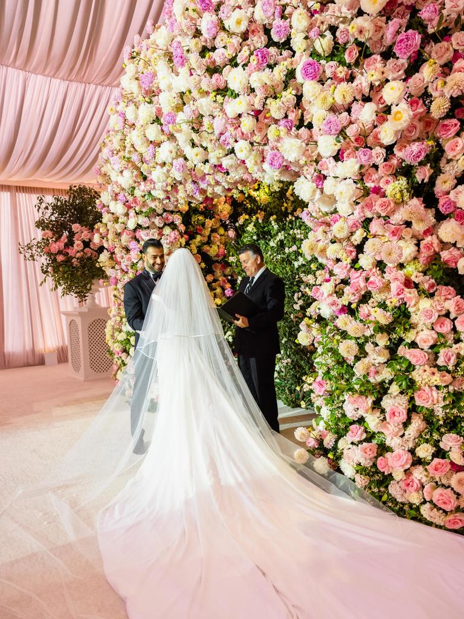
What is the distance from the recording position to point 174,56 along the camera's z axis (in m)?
3.05

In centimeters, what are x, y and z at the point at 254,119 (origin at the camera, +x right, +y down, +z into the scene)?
(12, -103, 266)

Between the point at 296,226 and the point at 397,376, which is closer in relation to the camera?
the point at 397,376

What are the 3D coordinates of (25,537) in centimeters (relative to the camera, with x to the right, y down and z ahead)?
(-107, 118, 255)

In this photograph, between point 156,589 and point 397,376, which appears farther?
point 397,376

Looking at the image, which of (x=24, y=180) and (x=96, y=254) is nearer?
(x=96, y=254)

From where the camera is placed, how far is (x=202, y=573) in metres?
1.96

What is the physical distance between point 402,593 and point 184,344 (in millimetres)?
1630

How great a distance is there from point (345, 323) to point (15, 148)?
578cm

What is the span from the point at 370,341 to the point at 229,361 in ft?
2.75

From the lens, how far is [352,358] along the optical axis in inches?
101

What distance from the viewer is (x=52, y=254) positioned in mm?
5996

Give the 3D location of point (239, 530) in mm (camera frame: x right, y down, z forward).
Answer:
(35, 1010, 2252)

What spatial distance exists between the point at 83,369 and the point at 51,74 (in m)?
3.79

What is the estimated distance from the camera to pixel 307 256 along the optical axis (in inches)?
111

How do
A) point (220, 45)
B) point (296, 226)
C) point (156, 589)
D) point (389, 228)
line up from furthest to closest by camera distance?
point (296, 226)
point (220, 45)
point (389, 228)
point (156, 589)

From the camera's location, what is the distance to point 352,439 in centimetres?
257

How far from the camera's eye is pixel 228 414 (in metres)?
2.76

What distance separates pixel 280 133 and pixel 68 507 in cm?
228

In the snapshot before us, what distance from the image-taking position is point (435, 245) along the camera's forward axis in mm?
2209

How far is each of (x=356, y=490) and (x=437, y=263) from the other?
1235mm

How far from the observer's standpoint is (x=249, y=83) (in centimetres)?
263

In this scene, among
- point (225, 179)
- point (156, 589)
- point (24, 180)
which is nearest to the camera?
point (156, 589)
